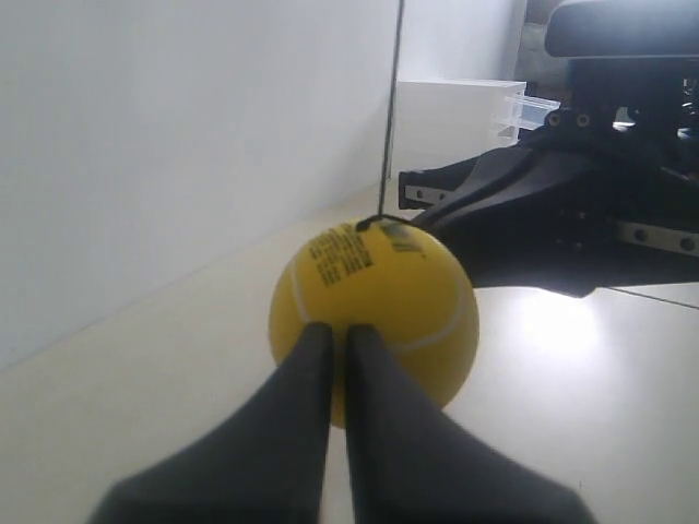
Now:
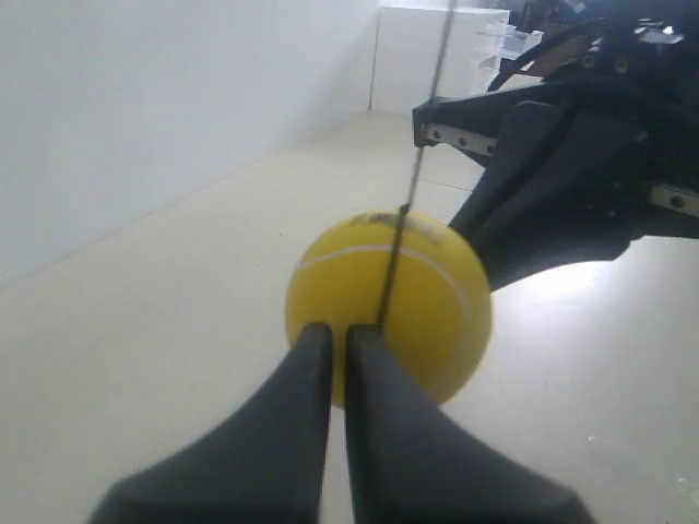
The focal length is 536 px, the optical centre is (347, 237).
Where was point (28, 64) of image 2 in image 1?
[47, 145]
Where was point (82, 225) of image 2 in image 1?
[93, 301]
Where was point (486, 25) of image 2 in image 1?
[503, 97]
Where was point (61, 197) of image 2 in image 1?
[73, 273]
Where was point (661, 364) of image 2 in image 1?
out of view
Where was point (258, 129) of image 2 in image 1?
[275, 200]
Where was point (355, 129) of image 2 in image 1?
[373, 198]
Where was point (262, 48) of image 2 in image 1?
[280, 123]
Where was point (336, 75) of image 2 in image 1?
[354, 147]
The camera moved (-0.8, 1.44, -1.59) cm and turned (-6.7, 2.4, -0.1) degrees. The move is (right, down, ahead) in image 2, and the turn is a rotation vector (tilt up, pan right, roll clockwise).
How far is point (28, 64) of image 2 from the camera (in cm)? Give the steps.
Same point in image 1: (47, 145)
Lens distortion: small
Without the rotation = (47, 145) rotated by (6.7, -2.4, 0.1) degrees = (8, 75)
Disparity in x = 8 - 28 = -20 px
Pixels from centre = 8 - 347 = -339 px
Depth = (focal length * move right - pixels from centre * move ahead) / disparity = (536 * (-0.8) - (-339) * (-1.59)) / (-20) = (-428.8 - 539.01) / (-20) = -967.81 / (-20) = 48.4 cm
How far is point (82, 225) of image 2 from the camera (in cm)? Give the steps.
Same point in image 1: (93, 301)
Lens distortion: small
Without the rotation = (93, 301) rotated by (6.7, -2.4, 0.1) degrees = (67, 238)
Disparity in x = 67 - 82 = -15 px
Pixels from centre = 67 - 347 = -280 px
Depth = (focal length * move right - pixels from centre * move ahead) / disparity = (536 * (-0.8) - (-280) * (-1.59)) / (-15) = (-428.8 - 445.2) / (-15) = -874 / (-15) = 58.3 cm
